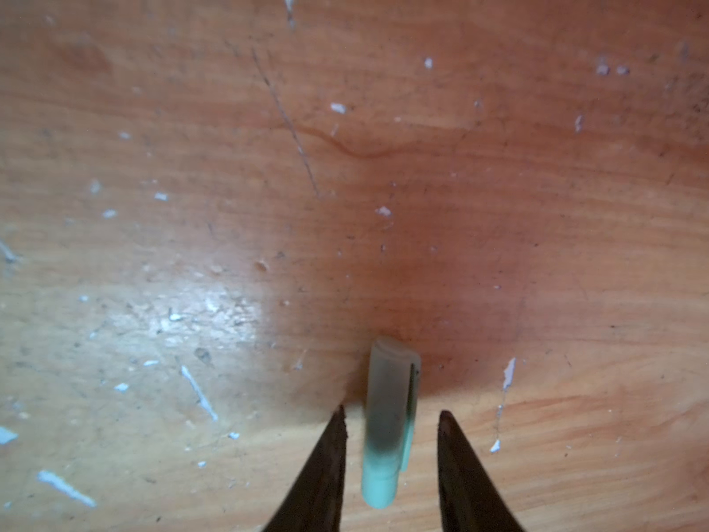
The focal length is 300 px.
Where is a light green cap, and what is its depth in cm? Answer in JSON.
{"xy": [389, 415], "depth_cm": 9.1}
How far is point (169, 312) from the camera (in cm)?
8.2
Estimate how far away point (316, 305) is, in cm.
8.9
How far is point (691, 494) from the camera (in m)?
0.162
